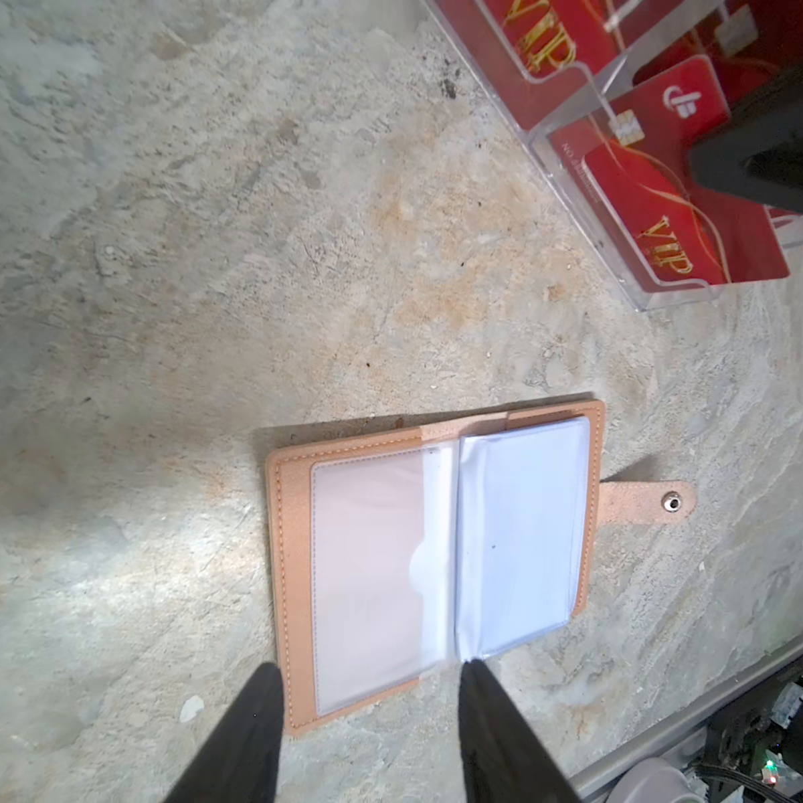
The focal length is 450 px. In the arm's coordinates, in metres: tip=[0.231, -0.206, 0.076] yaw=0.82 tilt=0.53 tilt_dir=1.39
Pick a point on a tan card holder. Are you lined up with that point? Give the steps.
Tan card holder: at (434, 525)
Going straight down, the gripper lands at: (279, 556)
Gap right in the picture ≈ 0.062 m
Gap up in the picture ≈ -0.001 m
Picture right, in the arm's axes = (cos(yaw), sin(yaw)) = (cos(0.82), sin(0.82)) = (0.682, 0.731)
Picture up, in the arm's axes = (-sin(yaw), cos(yaw)) = (-0.731, 0.682)
Move = gap right × picture right + gap up × picture up = 0.062 × (0.682, 0.731) + (-0.001) × (-0.731, 0.682) = (0.043, 0.045) m
New position = tip + move = (0.231, -0.206) + (0.043, 0.045) = (0.274, -0.161) m
Distance to move = √(0.043² + 0.045²) = 0.062 m
Lined up (within 0.02 m)? 0.062 ≥ 0.02, so no
